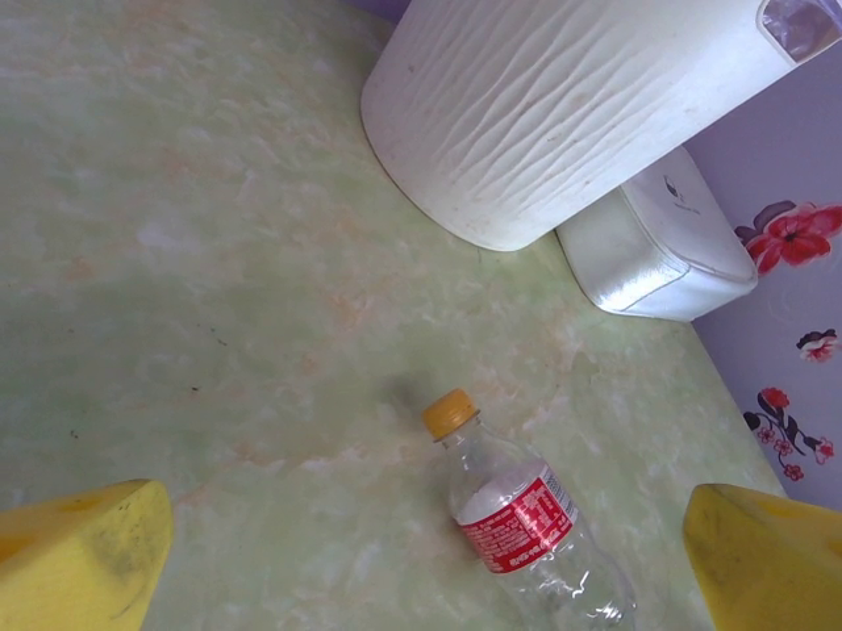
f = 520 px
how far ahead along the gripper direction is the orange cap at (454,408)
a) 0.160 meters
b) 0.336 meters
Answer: a
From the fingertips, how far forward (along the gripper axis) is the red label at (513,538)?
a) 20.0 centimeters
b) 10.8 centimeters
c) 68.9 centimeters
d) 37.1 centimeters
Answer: b
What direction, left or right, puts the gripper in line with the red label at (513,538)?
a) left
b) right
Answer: b
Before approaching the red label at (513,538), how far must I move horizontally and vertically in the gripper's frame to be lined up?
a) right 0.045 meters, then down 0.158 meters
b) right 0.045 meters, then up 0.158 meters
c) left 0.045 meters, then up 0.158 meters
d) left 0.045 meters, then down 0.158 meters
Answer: a
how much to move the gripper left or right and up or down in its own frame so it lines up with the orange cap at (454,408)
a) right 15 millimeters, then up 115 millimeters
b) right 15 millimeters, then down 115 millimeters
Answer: b
